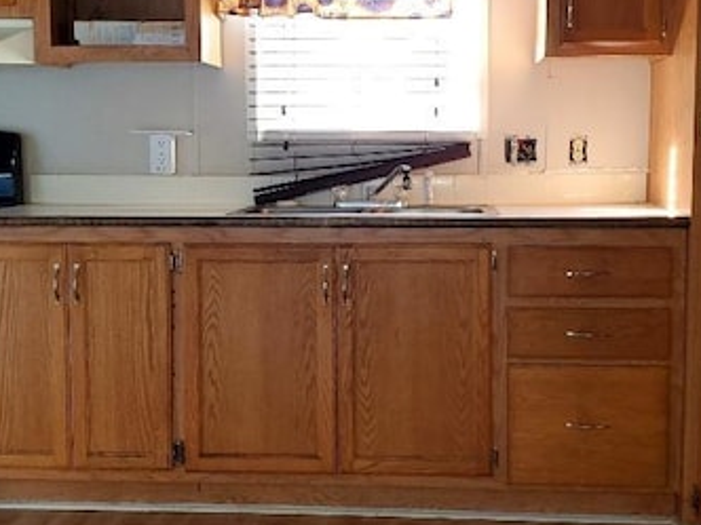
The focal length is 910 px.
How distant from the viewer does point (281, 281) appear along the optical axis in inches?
109

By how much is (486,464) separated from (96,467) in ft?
3.98

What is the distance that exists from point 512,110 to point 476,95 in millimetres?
140

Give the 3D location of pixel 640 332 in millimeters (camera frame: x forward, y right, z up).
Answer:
(2704, 865, -206)

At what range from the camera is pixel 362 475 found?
9.24 feet

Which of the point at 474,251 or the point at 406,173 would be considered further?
the point at 406,173

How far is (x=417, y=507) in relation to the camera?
2.88 m

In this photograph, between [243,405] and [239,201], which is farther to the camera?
[239,201]

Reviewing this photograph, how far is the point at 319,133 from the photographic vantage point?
3.31 meters

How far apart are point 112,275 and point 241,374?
0.50 meters

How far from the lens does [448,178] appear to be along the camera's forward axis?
129 inches

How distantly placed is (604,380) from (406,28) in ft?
4.69

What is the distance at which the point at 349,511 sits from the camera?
2886 millimetres

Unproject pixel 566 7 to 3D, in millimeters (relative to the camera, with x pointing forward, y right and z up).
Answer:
(2886, 698, 825)

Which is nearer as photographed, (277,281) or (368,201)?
(277,281)

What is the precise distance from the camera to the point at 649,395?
2.72m

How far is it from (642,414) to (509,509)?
50cm

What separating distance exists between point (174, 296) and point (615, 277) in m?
1.34

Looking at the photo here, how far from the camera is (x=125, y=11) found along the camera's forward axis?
3.27 metres

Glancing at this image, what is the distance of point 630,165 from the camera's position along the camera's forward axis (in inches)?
127

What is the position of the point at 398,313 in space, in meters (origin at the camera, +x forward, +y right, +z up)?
(2.76, 0.14, -0.15)
